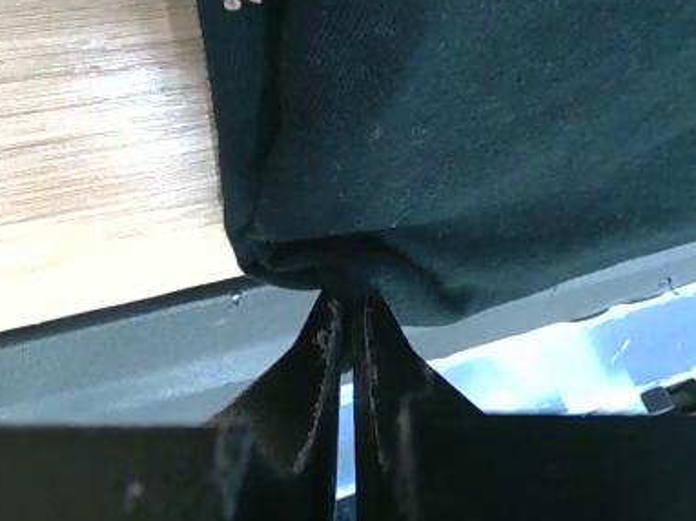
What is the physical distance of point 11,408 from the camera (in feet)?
0.631

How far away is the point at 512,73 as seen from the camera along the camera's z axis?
0.114 metres

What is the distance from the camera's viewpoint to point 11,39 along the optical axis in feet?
0.277

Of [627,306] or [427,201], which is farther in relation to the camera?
[627,306]

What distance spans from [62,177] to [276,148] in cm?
3.4

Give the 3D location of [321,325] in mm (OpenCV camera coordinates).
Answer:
(-4, 11, 122)

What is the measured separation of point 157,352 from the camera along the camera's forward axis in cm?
19.1

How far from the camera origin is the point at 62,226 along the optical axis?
0.125m

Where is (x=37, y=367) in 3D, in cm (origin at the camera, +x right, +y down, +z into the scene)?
(-7.4, 2.5, 17.4)

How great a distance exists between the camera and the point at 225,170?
4.74 inches

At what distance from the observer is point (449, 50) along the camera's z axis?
103 mm

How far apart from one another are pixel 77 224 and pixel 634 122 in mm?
111

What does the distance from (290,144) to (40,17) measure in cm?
4.3

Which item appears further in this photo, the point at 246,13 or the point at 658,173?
the point at 658,173

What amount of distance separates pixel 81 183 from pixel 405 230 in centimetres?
6.8

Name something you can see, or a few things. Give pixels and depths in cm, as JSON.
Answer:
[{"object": "cloth", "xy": [549, 30], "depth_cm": 10.8}]

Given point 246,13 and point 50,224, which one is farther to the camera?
point 50,224

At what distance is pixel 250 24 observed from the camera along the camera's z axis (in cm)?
9.1
